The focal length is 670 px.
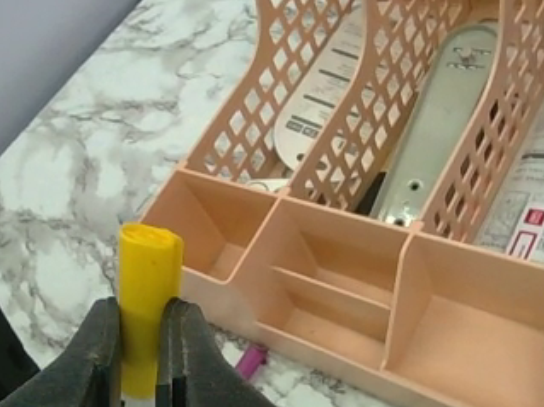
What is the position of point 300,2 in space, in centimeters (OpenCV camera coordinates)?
(1.9, -14.5, 50.0)

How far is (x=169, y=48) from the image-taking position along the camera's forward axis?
67.9 centimetres

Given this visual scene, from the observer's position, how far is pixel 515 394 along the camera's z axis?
34.7 centimetres

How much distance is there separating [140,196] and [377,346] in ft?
0.833

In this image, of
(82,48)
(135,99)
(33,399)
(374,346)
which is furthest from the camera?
(82,48)

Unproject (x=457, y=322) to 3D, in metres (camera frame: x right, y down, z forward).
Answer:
(0.099, 0.065, 0.378)

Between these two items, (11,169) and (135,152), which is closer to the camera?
(135,152)

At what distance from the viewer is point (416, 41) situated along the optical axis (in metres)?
0.496

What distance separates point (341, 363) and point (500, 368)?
8.0cm

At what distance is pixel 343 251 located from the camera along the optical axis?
40.6cm

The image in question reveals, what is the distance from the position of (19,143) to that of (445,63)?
0.434 meters

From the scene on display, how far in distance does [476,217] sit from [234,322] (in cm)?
16.1

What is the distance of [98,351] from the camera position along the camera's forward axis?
0.345 ft

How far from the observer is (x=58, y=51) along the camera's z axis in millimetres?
724

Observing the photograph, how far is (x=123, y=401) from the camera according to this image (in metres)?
0.149

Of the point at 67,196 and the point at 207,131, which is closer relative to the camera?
the point at 207,131

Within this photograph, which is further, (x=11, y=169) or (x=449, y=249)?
(x=11, y=169)

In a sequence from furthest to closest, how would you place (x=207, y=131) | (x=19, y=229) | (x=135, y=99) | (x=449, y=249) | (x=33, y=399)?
(x=135, y=99)
(x=19, y=229)
(x=207, y=131)
(x=449, y=249)
(x=33, y=399)

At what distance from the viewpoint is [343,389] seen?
40.4 centimetres

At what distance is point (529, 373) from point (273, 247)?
0.482ft

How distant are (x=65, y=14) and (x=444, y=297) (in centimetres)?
52.6

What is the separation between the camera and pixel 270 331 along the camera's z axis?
1.313ft

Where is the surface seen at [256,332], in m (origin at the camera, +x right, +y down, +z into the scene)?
(-0.010, 0.081, 0.418)
